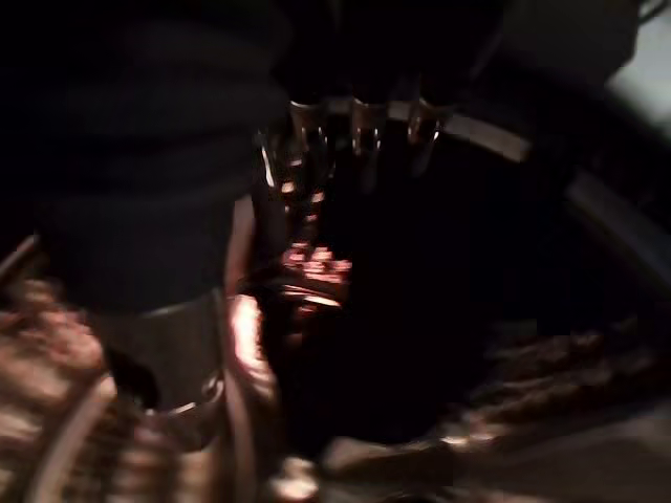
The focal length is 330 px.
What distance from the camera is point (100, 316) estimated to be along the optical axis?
65mm

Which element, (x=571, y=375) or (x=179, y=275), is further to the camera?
(x=571, y=375)

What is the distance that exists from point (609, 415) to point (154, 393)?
14.1cm

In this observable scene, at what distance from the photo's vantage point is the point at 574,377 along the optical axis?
0.411 feet

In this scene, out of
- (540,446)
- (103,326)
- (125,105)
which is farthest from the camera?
(540,446)

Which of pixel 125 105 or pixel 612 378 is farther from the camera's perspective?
pixel 612 378

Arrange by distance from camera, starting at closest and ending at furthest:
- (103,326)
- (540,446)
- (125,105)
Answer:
(125,105), (103,326), (540,446)

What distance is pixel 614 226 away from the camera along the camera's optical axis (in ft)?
0.458

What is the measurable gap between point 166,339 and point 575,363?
0.146 m

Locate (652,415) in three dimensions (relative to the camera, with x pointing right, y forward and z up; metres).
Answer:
(0.106, 0.103, -0.047)

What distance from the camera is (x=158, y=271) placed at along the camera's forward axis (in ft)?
0.197

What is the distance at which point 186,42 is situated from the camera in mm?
42

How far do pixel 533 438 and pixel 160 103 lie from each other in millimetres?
147

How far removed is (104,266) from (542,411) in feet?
0.478

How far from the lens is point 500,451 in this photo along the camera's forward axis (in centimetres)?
11.8

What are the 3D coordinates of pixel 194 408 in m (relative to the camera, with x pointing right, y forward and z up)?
(-0.032, 0.086, -0.036)

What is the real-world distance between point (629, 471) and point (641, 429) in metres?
0.013

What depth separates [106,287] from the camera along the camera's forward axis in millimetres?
60

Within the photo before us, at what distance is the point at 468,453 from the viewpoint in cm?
12.2

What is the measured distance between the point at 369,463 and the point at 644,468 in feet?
0.281

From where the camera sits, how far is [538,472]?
11.0 cm

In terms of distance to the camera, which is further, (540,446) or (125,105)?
(540,446)

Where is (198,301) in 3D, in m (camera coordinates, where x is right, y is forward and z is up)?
(-0.025, 0.068, -0.007)
